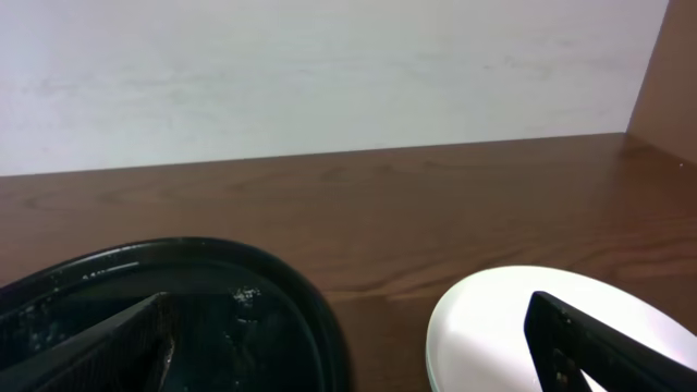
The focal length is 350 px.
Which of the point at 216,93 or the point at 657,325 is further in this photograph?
the point at 216,93

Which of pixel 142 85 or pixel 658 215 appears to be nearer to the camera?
pixel 658 215

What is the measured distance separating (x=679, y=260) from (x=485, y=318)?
0.759 feet

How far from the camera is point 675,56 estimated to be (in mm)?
542

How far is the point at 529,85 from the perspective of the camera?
22.95 inches

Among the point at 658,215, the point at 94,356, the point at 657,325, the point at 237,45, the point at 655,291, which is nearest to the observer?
the point at 94,356

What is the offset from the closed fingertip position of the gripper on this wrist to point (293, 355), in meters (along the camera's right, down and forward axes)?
(-0.040, 0.090, 0.179)

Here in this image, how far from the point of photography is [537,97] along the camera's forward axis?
59.3cm

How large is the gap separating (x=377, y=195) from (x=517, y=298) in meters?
0.236

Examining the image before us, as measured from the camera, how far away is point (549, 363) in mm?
85

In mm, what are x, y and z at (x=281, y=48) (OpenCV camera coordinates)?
(-96, -221, 533)

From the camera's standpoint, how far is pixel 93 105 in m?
0.554

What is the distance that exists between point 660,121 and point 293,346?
67.6 centimetres

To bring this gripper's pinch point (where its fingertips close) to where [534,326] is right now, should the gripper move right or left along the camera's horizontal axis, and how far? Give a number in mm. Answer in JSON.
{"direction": "right", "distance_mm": 50}

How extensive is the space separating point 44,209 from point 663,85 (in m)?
0.964

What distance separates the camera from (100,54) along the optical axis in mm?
521

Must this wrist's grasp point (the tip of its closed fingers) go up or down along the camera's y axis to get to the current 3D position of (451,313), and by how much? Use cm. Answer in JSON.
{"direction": "down", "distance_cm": 5.7}

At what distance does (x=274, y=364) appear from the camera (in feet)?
0.881

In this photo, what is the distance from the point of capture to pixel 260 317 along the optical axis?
30.6 cm

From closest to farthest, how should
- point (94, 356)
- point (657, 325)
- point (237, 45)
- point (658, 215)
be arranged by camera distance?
1. point (94, 356)
2. point (657, 325)
3. point (658, 215)
4. point (237, 45)

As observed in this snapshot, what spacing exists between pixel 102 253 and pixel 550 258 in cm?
46.6

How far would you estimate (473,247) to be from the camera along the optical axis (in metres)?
0.381

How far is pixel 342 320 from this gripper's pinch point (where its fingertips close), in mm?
225

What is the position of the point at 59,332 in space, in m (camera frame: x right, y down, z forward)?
(-0.247, 0.119, 0.302)

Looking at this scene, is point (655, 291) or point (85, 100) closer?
point (655, 291)

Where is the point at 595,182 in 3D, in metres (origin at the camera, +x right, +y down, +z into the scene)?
(0.348, -0.017, 0.488)

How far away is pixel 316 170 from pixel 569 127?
455 millimetres
